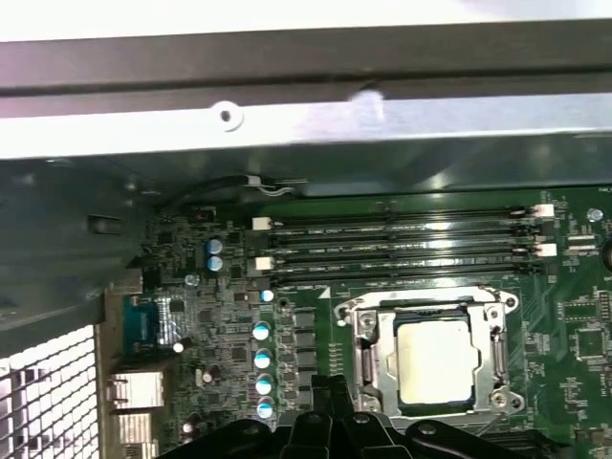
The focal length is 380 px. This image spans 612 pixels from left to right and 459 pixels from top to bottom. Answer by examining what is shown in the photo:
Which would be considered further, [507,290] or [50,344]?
[507,290]

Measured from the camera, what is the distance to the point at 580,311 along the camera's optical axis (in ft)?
0.694

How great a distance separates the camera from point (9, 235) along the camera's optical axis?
8.7 centimetres

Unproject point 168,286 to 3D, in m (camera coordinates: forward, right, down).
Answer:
(0.207, -0.075, 0.029)

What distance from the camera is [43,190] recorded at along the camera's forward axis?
96 millimetres

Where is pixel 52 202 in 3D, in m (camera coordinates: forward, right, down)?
(0.100, -0.068, -0.009)

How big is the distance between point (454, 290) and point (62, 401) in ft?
0.624

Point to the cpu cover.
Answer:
(363, 356)

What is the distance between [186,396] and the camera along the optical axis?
20.5cm

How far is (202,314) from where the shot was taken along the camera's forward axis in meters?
0.206

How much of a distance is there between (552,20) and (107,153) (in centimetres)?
7.5

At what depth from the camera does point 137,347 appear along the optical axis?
198 millimetres

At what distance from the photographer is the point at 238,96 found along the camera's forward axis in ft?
0.198

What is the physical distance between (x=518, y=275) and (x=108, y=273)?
20.7 centimetres

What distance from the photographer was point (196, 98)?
60 millimetres

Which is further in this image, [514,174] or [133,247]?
[514,174]

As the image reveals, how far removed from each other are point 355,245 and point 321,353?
62 mm

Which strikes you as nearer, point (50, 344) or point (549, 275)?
point (50, 344)
